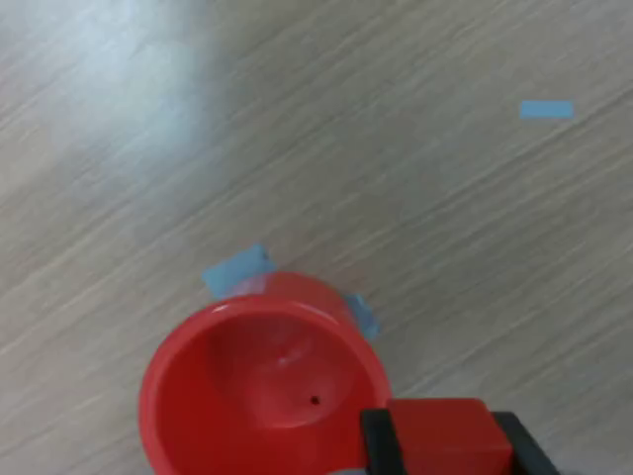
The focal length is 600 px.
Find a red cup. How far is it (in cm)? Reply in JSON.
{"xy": [258, 386], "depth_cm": 29.6}
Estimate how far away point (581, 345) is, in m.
0.296
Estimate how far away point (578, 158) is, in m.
0.279
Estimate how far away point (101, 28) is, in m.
0.273
